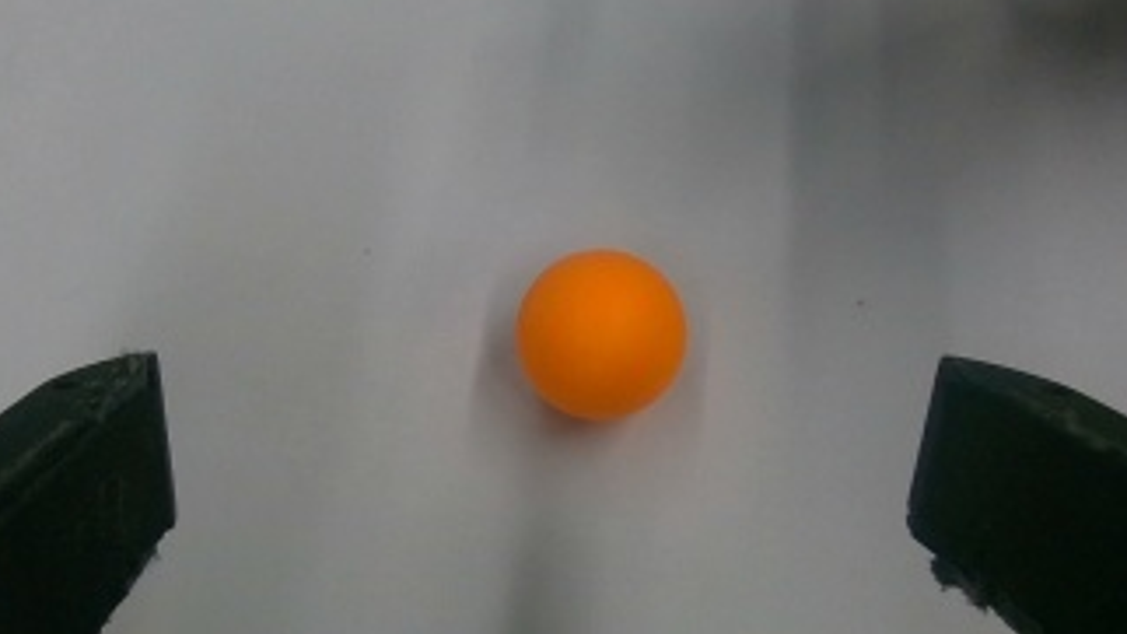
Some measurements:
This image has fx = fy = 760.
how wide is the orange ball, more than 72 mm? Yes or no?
No.
